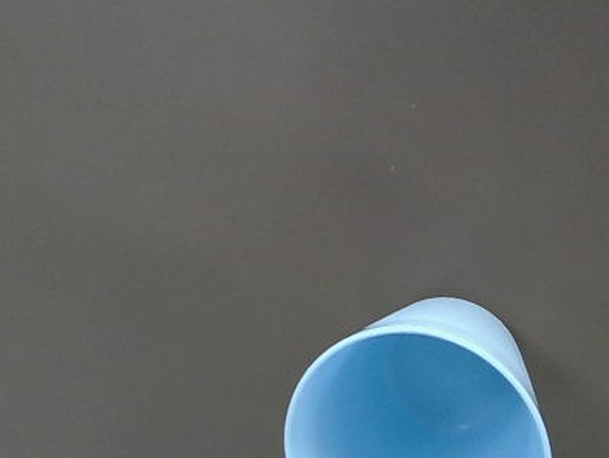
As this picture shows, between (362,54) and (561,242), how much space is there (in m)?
0.104

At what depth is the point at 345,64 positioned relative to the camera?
278 mm

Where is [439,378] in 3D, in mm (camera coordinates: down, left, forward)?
(58, -53, 277)

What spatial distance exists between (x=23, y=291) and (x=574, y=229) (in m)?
0.246

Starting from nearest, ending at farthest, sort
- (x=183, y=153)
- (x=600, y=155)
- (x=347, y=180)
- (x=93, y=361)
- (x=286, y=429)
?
1. (x=286, y=429)
2. (x=600, y=155)
3. (x=347, y=180)
4. (x=183, y=153)
5. (x=93, y=361)

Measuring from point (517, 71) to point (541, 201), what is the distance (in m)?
0.049

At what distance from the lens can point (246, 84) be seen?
29.2 cm

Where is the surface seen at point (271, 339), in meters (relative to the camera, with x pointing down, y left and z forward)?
(0.047, 0.014, 0.304)

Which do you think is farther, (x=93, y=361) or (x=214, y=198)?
(x=93, y=361)

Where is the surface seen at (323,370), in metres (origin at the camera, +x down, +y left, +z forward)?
(0.042, -0.006, 0.213)

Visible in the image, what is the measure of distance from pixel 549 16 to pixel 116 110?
18.1cm

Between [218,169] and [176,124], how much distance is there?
26mm

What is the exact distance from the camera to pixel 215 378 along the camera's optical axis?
0.315m

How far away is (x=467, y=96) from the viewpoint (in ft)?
0.868

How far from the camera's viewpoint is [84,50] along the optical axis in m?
0.314

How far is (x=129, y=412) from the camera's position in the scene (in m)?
0.332

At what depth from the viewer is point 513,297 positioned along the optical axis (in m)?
0.268

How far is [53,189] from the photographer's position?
329 millimetres

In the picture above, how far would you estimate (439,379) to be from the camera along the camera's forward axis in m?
0.277

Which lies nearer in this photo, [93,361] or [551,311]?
[551,311]

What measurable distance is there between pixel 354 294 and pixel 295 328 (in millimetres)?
30

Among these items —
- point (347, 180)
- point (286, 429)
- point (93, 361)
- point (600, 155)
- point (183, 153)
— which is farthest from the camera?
point (93, 361)

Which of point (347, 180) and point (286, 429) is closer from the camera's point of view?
point (286, 429)
